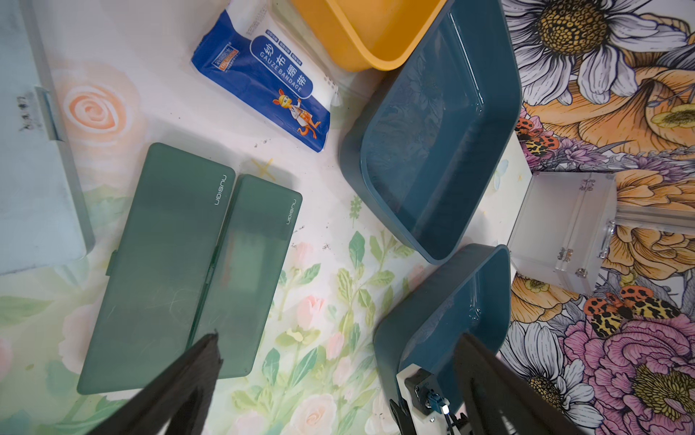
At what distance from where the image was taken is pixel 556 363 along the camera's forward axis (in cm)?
64.0

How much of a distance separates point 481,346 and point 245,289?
0.220 metres

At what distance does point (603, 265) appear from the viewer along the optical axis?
659 millimetres

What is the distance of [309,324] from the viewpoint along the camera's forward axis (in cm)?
32.8

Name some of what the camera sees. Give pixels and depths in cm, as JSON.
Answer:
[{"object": "gauze packet", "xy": [263, 75], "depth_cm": 22.8}]

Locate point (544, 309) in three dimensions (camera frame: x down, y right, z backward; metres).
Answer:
(0.265, 0.591, -0.702)

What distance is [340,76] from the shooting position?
0.302 meters

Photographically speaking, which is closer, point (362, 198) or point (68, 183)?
point (68, 183)

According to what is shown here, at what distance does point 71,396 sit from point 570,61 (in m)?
0.772

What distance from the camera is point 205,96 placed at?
8.86 inches

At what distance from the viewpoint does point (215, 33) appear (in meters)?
0.201

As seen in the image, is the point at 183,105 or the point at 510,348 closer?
the point at 183,105

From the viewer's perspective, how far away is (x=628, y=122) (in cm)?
47.0

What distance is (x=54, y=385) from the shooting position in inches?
7.67

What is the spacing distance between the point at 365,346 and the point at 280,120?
13.48 inches

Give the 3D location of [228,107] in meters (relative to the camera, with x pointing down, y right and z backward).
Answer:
(-0.094, -0.108, -0.237)

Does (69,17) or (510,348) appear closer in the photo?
(69,17)

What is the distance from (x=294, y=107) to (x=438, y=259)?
0.904ft
